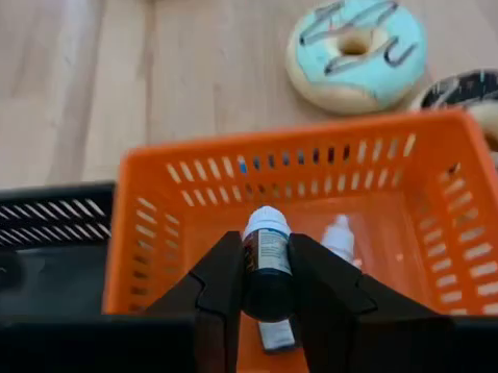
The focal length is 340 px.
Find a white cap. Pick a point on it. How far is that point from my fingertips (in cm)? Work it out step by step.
Where the fingertips would meet: at (263, 246), depth: about 10.9 cm
White cap: at (266, 219), depth: about 11.3 cm
Ahead = object depth - fingertip depth = 11.3 - 10.9 = 0.4 cm
Right of the fingertips: about 0.1 cm
Down from the fingertips: about -0.8 cm
Total distance = sqrt(ahead^2 + right^2 + down^2) = sqrt(0.4^2 + 0.1^2 + (-0.8)^2) = 0.9 cm
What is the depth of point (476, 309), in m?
0.13
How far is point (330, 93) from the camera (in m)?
0.19
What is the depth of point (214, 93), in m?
0.24
